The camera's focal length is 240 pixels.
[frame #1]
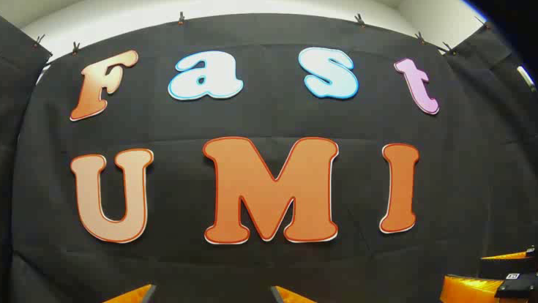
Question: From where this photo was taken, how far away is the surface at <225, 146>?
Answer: 63.8 cm.

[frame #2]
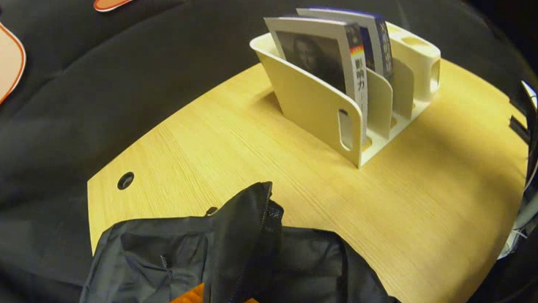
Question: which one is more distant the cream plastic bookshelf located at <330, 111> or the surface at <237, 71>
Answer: The surface at <237, 71>.

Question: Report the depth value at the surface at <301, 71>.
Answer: 33.9 cm.

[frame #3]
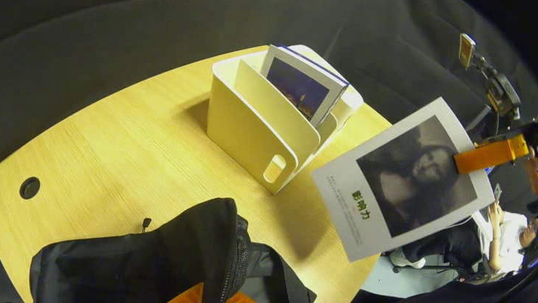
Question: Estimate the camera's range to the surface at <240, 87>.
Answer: 49.2 cm.

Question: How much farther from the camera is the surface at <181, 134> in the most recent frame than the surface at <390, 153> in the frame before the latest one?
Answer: 12.6 cm.

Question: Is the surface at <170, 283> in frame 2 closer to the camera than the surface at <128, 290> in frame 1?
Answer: Yep.

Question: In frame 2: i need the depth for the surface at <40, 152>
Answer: 42.7 cm.

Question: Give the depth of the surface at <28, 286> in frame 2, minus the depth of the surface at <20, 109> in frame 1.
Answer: -28.7 cm.

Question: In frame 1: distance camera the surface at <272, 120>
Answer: 68.4 cm.

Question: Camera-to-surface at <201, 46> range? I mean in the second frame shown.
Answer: 58.6 cm.

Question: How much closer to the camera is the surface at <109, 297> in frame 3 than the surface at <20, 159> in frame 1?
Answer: 34.8 cm.

